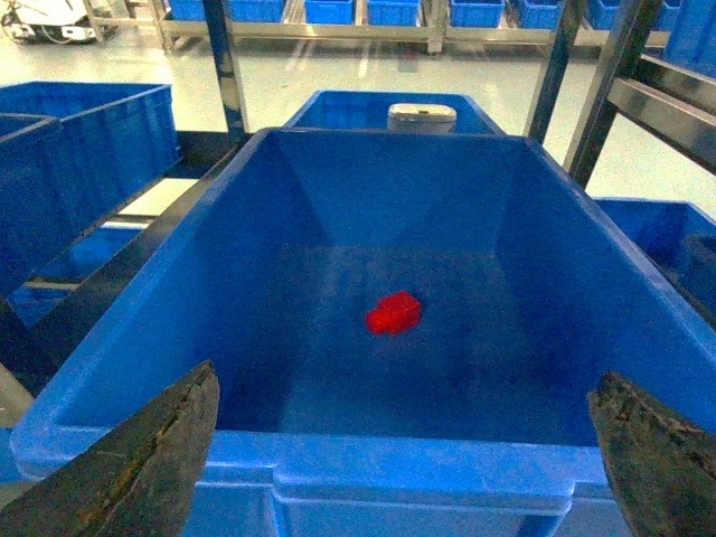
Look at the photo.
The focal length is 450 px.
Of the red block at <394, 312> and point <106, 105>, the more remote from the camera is point <106, 105>.
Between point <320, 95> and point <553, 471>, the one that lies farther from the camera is point <320, 95>.
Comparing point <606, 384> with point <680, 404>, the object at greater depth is point <680, 404>.
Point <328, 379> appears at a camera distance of 45.2 cm.
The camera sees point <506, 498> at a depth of 17.2 cm.
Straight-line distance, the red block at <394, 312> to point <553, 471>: 32.1 cm.
